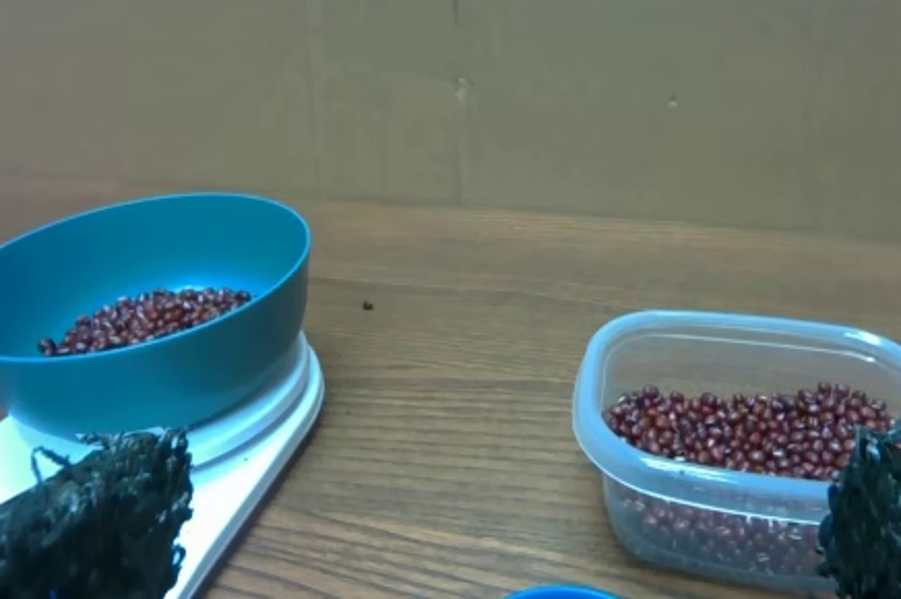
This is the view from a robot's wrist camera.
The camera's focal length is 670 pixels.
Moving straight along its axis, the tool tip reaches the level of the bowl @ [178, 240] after 29.5 cm.
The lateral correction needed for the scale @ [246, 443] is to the left.
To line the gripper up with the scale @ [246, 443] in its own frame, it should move 13.3 cm to the left and 15.9 cm down.
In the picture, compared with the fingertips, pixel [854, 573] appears lower.
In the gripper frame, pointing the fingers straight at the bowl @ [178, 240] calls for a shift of 21.1 cm to the left and 10.8 cm down.
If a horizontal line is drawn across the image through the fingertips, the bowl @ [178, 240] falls above it.
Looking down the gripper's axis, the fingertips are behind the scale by 17.6 cm.
